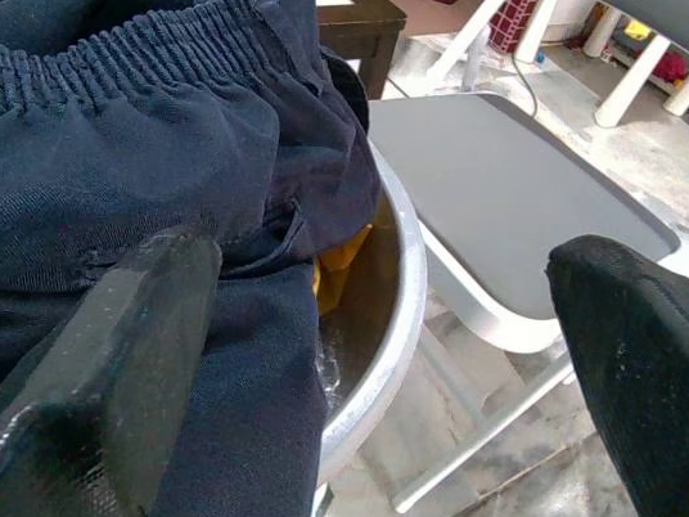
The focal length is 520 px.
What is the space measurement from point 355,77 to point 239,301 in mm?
139

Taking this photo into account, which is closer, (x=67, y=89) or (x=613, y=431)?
(x=613, y=431)

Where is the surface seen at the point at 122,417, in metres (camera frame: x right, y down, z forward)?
(-0.027, 0.020, 0.065)

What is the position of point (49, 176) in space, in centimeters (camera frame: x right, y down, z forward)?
(-6.4, -1.8, 11.2)

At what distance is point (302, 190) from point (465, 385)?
2.389 feet

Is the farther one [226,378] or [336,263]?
[336,263]

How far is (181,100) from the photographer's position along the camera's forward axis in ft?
0.479

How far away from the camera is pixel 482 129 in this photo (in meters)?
0.748

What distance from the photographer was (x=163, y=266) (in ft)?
0.259

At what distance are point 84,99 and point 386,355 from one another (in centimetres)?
13.5

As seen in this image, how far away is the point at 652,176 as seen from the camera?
1.405 metres

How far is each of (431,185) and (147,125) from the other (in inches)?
19.41

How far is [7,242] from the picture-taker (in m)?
0.106

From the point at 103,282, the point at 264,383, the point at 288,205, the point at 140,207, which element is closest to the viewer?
the point at 103,282

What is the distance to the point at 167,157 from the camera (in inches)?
5.31

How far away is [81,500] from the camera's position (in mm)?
62

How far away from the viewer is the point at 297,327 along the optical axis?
16.1 cm

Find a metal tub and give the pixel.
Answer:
[382,323]
